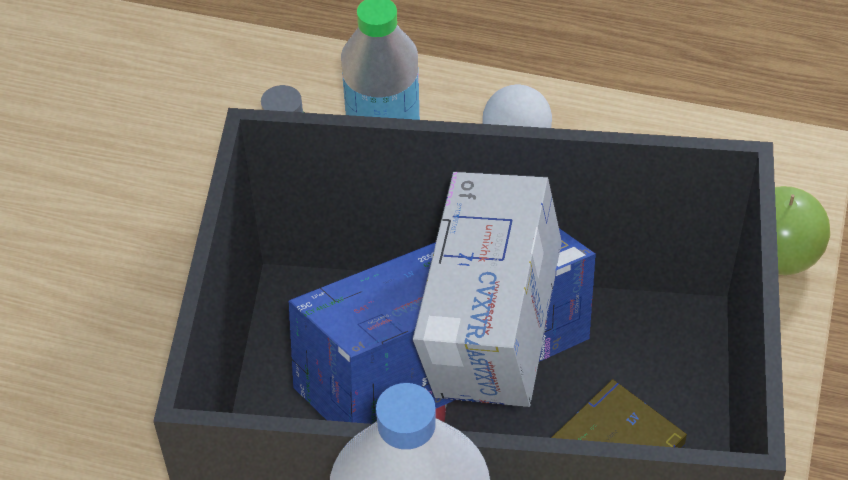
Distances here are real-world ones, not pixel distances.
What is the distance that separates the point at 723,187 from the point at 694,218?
4.0 centimetres

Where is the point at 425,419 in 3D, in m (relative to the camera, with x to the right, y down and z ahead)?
(0.001, 0.091, 0.823)

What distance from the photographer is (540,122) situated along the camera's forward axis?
1308mm

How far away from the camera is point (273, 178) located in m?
1.191

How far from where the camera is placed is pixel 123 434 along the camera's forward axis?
1184 mm

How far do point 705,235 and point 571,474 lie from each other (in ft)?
0.902

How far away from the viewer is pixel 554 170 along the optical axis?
1.153 m

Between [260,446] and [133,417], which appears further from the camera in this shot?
[133,417]

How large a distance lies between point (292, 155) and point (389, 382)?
0.208 metres

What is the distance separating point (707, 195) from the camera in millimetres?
1157

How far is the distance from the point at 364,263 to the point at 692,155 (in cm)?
27.9

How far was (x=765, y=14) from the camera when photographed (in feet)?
7.829

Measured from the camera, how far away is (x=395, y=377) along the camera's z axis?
104.8 cm

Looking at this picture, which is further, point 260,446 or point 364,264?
point 364,264

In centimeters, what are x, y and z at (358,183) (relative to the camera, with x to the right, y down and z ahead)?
(-4.8, -4.1, 118.6)

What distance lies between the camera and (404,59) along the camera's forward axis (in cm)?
124.9

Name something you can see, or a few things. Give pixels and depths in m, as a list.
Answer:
- box [489,289]: 1.008 m
